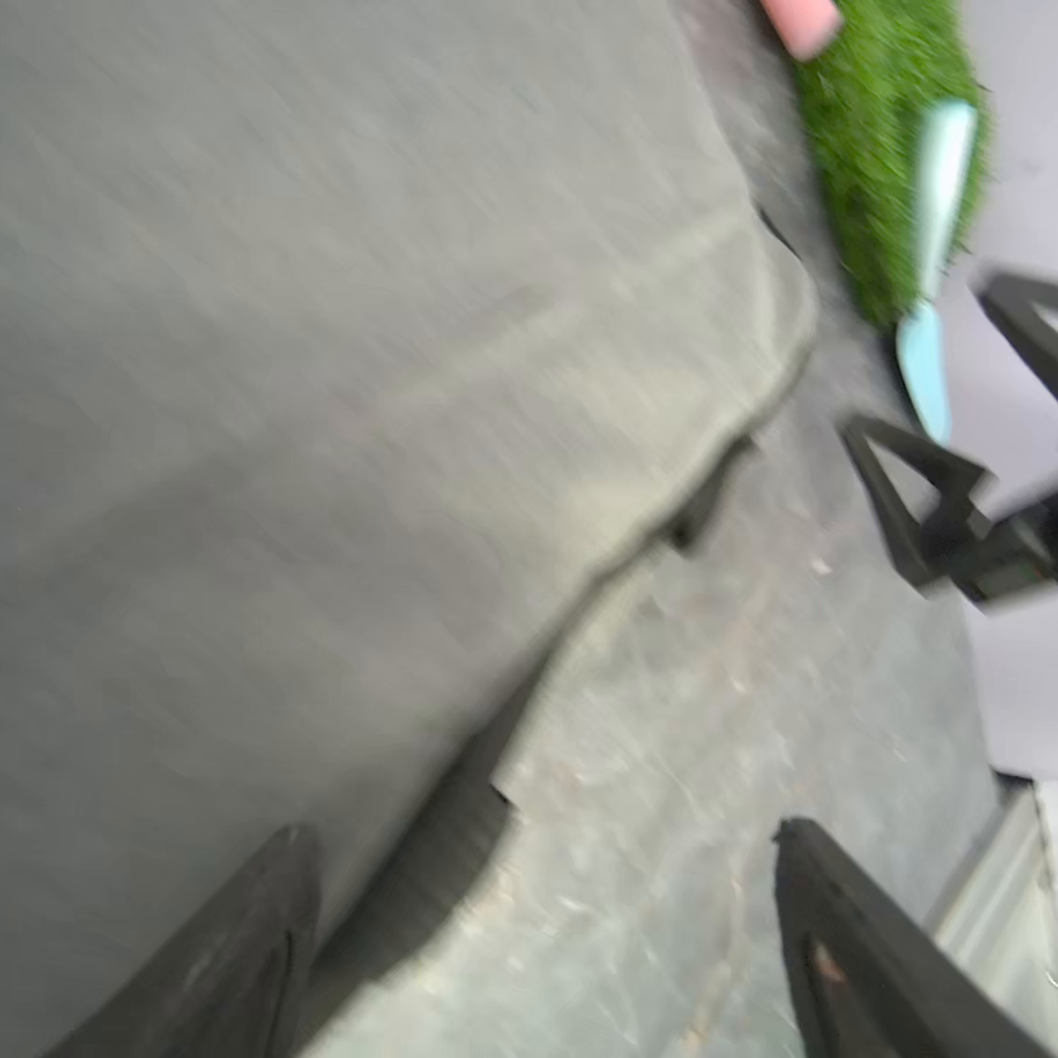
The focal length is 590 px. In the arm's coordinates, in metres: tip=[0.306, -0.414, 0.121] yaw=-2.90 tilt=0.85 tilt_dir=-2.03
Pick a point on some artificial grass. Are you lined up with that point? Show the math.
Artificial grass: pixel (892, 63)
Going straight down, the gripper lands at: (328, 744)
Offset right in the image: about 0.285 m
Offset up in the image: about 0.327 m
Image right, in the arm's axes = (cos(yaw), sin(yaw)) = (cos(-2.90), sin(-2.90)) = (-0.971, -0.239)
Image up, in the arm's axes = (-sin(yaw), cos(yaw)) = (0.239, -0.971)
Move = offset right * image right + offset up * image up = 0.285 * (-0.971, -0.239) + 0.327 * (0.239, -0.971) = (-0.199, -0.386) m
New position = tip + move = (0.306, -0.414) + (-0.199, -0.386) = (0.107, -0.800) m
Length of the move = sqrt((-0.199)^2 + (-0.386)^2) = 0.434 m
Lined up (within 0.02 m)? 0.434 >= 0.02, so no
